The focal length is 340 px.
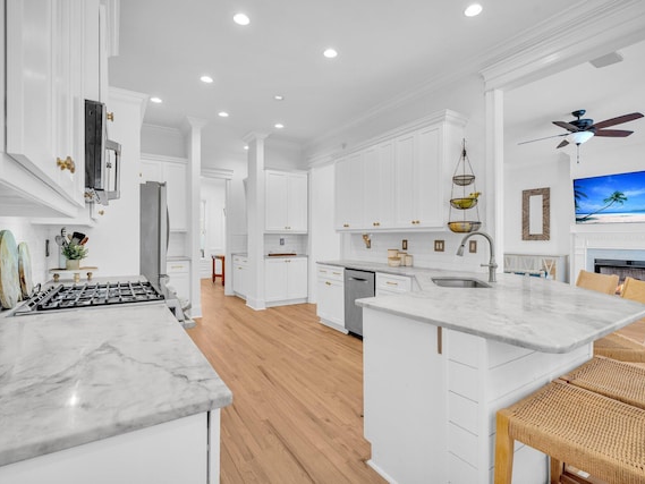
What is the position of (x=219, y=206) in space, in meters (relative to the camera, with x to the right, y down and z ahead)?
(-3.18, -1.09, 10.57)

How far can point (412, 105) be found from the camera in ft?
13.0

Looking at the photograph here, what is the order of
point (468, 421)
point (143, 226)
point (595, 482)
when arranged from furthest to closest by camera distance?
point (143, 226) > point (595, 482) > point (468, 421)

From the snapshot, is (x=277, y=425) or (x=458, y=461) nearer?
(x=458, y=461)

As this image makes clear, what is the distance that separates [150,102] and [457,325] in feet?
15.3

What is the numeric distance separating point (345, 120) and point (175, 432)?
4809mm

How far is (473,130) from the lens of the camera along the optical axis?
326 cm

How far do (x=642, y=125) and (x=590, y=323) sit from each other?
221 inches

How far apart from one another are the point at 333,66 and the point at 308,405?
10.2ft

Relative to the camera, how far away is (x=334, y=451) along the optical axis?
1.89m

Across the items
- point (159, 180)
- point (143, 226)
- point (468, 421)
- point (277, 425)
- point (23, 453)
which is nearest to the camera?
point (23, 453)

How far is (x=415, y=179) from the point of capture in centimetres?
355

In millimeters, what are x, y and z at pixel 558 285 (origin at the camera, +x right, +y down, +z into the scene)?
(1561, 285, 2182)

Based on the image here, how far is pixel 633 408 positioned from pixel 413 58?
3150 millimetres

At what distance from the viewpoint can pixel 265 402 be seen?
96.9 inches

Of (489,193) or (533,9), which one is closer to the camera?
(533,9)

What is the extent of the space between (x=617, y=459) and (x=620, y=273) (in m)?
6.81

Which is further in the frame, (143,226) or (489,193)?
(143,226)

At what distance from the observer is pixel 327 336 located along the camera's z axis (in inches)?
160

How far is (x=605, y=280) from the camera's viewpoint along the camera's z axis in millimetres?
2308

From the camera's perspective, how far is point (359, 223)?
4.34 metres

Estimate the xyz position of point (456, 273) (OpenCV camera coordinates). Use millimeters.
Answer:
(1252, 296, 3112)

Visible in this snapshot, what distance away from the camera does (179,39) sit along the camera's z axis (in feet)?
9.84
